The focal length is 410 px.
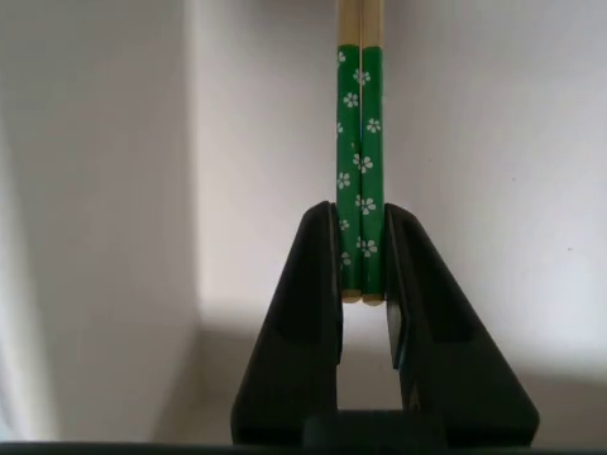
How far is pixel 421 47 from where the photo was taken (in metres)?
0.21

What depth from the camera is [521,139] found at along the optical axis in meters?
0.22

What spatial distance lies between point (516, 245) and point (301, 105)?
0.492 feet

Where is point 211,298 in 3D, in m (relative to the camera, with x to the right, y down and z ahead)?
(-0.064, 0.050, 0.295)

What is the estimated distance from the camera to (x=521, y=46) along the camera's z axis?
20.0 centimetres

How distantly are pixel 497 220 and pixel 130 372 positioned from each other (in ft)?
0.73

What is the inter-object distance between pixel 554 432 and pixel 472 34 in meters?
0.27

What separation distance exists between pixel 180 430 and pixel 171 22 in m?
0.25

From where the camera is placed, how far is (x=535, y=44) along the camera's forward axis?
19.8 cm

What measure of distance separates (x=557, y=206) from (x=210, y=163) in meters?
0.20

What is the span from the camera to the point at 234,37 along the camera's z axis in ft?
0.75

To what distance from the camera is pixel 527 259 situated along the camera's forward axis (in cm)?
24.0

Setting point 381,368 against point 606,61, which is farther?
point 381,368

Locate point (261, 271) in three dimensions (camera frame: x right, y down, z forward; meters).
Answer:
(-0.028, 0.029, 0.280)

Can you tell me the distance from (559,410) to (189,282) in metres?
0.27

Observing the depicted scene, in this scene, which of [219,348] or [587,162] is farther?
[219,348]

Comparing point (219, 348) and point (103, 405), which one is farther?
point (219, 348)

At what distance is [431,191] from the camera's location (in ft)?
0.78

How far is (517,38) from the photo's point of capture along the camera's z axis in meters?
0.20

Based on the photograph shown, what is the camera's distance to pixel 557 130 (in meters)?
0.21

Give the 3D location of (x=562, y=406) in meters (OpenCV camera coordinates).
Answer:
(0.176, 0.122, 0.271)
